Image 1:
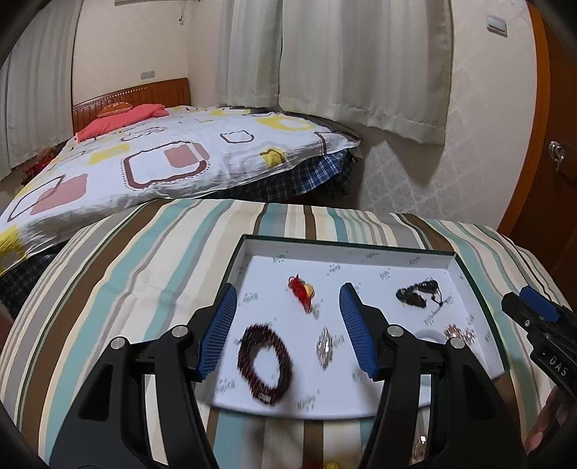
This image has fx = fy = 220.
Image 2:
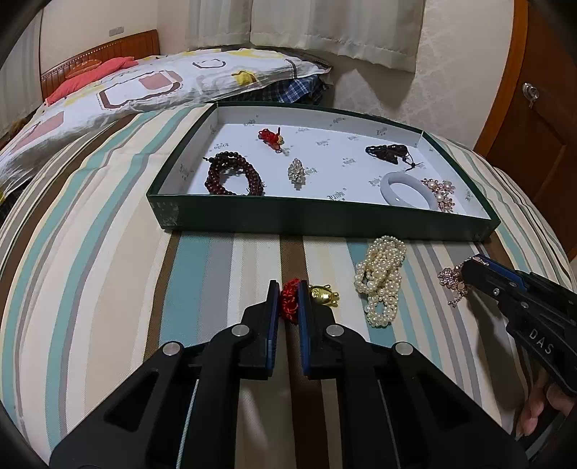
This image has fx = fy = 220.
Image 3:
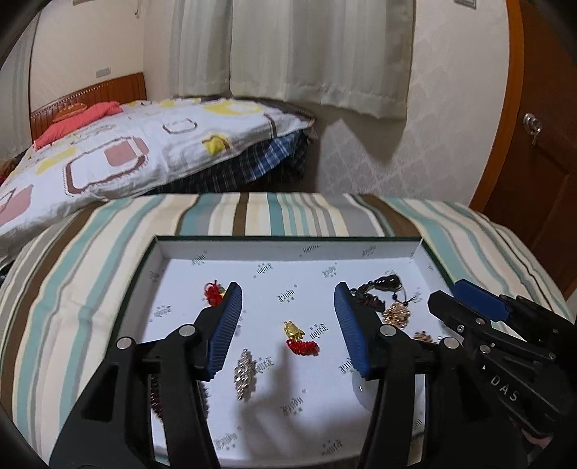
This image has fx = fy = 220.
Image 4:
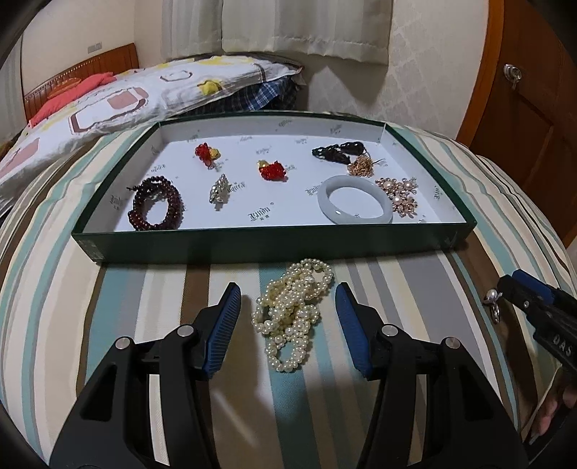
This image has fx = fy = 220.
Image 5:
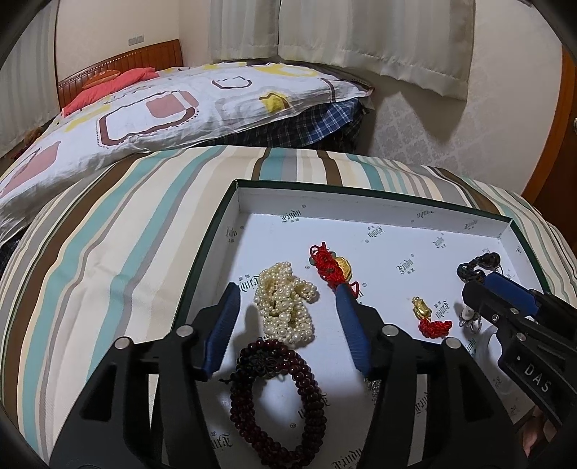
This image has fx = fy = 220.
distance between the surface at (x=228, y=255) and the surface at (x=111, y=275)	4 inches.
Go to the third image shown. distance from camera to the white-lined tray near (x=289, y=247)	10 inches.
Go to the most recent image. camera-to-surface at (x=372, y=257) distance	7 inches.
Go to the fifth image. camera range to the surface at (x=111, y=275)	6 inches.
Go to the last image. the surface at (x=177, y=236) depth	7 inches.
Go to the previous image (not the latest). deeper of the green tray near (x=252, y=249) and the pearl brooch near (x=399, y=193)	The pearl brooch.
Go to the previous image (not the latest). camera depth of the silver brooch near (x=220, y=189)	7 inches.
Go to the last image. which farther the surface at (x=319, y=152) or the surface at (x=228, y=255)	The surface at (x=319, y=152).
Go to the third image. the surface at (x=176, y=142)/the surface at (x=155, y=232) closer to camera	The surface at (x=155, y=232).
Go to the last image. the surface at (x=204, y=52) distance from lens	55 inches.
